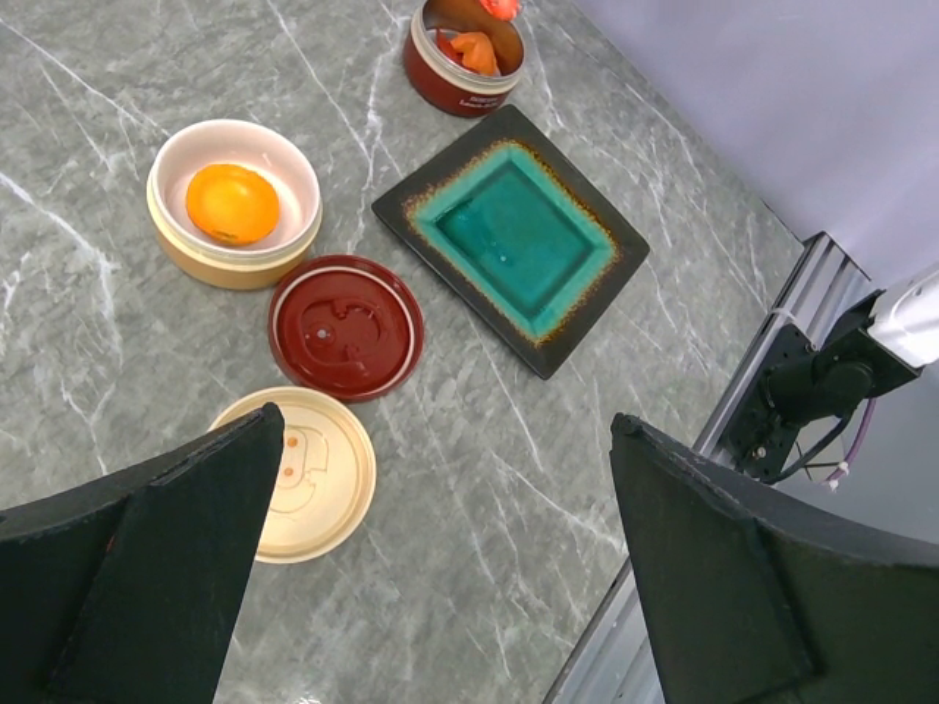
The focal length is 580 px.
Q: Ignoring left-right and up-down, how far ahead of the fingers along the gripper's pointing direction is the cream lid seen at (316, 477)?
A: 0.105 metres.
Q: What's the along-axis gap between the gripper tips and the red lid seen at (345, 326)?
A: 0.220 metres.
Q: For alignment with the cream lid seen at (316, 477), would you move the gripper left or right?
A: Left.
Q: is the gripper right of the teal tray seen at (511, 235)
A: No.
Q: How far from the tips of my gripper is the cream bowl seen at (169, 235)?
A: 0.314 metres.
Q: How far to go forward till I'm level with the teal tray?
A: 0.346 metres.
